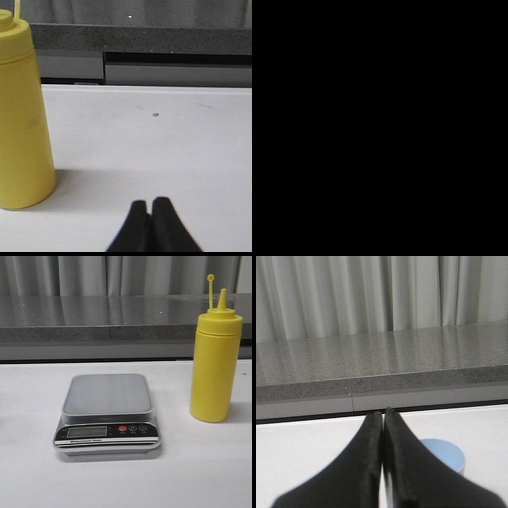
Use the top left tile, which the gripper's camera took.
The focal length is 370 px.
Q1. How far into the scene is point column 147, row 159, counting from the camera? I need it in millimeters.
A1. Its depth is about 417 millimeters.

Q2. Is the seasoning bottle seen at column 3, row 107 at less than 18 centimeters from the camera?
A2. no

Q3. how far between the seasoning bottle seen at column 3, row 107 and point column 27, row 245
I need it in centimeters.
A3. It comes to 11 centimeters.

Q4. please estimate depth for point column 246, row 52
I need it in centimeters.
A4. I'd estimate 53 centimeters.

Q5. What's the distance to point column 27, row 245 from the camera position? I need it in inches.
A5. Somewhere near 12 inches.

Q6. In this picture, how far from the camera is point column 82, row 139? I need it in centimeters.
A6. Roughly 46 centimeters.

